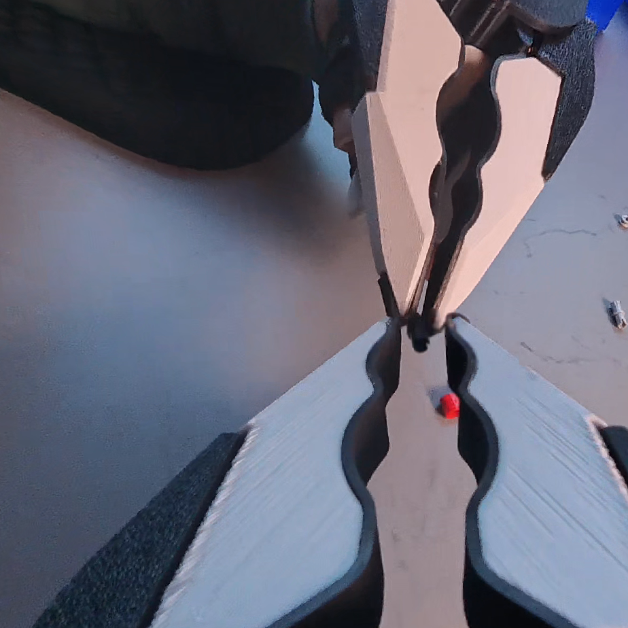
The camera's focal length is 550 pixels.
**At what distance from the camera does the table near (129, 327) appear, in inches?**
9 inches

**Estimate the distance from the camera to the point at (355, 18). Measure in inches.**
7 inches

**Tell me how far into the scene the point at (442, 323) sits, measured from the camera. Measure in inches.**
6 inches

